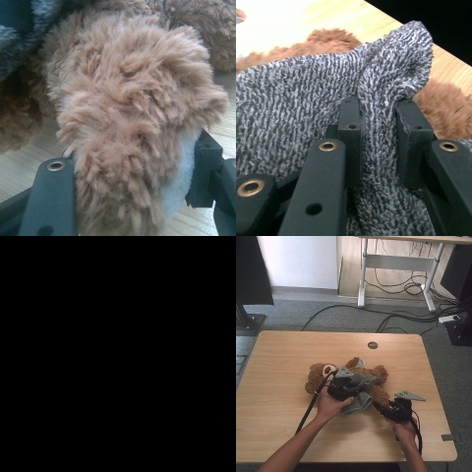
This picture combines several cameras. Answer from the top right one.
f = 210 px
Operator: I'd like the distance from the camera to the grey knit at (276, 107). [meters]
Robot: Roughly 0.104 m.
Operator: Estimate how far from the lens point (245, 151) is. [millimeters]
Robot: Roughly 96 mm.
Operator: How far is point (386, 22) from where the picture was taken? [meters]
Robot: Roughly 0.406 m.
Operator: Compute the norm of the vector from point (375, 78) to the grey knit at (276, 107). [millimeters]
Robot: Roughly 50 mm.
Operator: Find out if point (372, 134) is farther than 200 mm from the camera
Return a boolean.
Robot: False
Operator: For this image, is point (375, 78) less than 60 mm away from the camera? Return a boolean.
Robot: False
